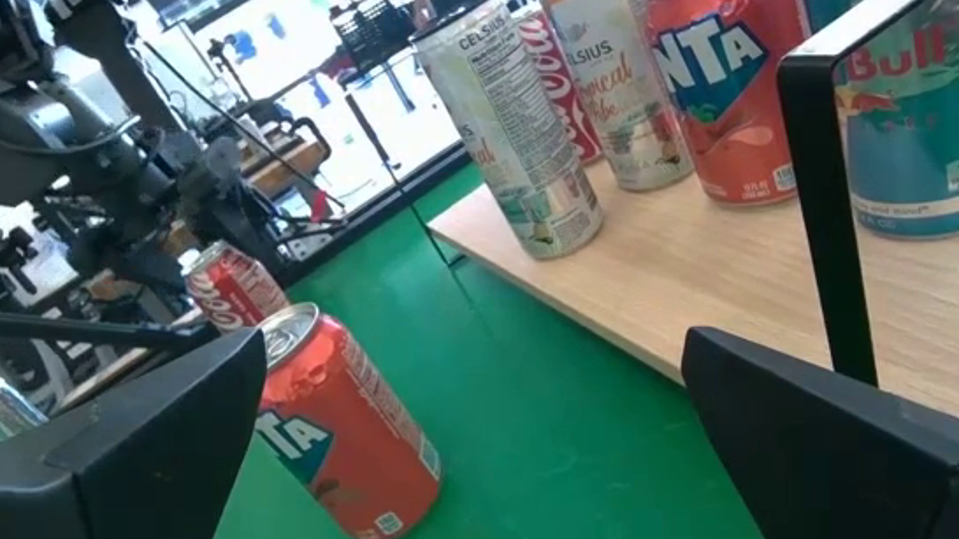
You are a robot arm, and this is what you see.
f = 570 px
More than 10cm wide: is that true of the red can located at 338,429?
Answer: no
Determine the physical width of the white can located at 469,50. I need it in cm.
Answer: My estimate is 5.2cm.
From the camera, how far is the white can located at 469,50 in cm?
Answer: Depth: 29.2cm.
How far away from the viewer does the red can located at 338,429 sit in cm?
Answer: 26.2cm from the camera.
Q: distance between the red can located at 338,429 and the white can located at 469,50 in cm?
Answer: approx 19.8cm
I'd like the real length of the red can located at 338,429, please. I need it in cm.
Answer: It's 12.8cm long.
